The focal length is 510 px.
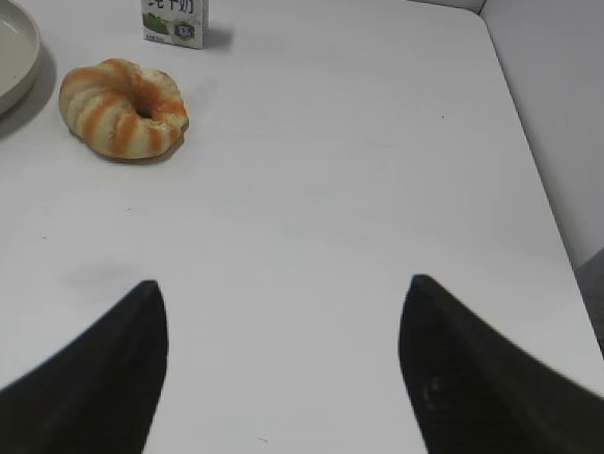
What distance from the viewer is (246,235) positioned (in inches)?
15.18

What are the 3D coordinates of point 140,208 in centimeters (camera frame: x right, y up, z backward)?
(-12.4, 1.4, -38.9)

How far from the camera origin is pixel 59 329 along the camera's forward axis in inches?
12.59

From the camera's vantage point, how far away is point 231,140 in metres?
0.45

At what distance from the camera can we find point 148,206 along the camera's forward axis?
39.2 centimetres

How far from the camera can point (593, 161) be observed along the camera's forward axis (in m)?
0.44

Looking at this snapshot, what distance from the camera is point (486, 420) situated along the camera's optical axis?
0.08 meters

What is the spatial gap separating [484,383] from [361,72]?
50.0 cm

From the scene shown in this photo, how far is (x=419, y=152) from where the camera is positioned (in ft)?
1.57

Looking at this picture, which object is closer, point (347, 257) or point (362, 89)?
point (347, 257)

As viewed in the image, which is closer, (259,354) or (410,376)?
(410,376)

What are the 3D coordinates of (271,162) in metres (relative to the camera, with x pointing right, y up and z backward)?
(-0.027, 0.056, -0.439)

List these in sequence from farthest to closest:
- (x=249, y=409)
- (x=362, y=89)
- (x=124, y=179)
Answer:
(x=362, y=89)
(x=124, y=179)
(x=249, y=409)

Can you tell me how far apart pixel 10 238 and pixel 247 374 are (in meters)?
0.19

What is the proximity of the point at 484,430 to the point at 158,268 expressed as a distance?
30.5 cm

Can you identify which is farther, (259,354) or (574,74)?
(574,74)

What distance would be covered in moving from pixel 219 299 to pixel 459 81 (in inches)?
14.51

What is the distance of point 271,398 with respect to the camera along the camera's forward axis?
1.018ft

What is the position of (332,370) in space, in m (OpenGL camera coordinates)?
(0.019, -0.091, -0.328)

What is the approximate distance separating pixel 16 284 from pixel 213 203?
0.15 metres

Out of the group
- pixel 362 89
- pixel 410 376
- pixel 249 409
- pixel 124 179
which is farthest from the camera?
pixel 362 89

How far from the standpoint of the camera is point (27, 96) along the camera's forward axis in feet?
1.46

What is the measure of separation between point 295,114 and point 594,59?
0.898 ft
